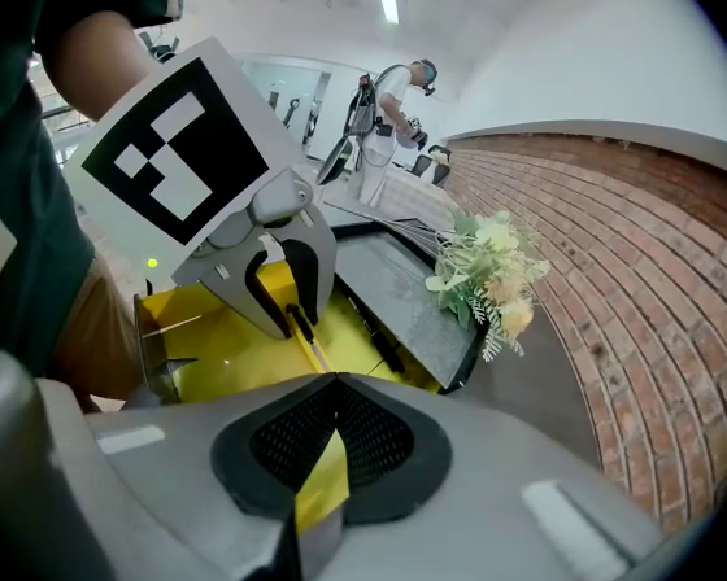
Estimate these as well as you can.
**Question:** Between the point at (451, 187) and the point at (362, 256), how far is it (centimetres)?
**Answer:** 239.8

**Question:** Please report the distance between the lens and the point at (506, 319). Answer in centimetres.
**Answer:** 18.1

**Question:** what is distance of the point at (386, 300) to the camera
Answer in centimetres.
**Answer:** 20.0

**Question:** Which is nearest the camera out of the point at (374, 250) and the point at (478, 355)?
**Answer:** point at (478, 355)

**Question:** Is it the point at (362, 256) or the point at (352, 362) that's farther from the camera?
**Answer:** point at (362, 256)

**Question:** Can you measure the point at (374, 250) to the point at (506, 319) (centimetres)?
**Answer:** 17.5

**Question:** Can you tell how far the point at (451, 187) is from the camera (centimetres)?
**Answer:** 206.4

